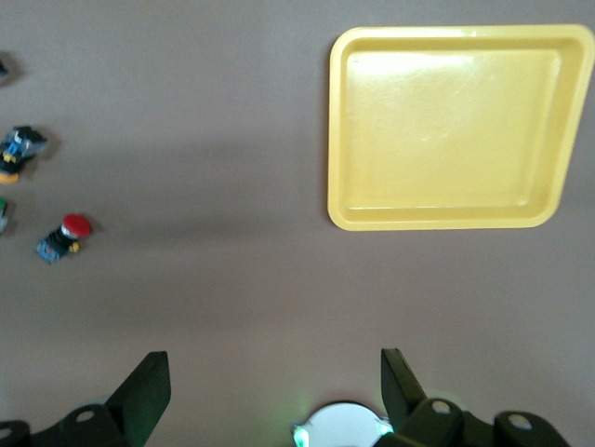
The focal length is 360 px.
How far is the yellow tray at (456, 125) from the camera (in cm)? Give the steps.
True size ≈ 33.6 cm
Opposite edges: (328, 129), (578, 126)
Size in the image = √((578 - 328)² + (129 - 126)²) = 250 px
Distance = focal length · true size / size in the image = 360 · 33.6 / 250 = 48.4 cm
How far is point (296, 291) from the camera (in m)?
0.585
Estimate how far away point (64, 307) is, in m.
0.588
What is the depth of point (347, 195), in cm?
53.2
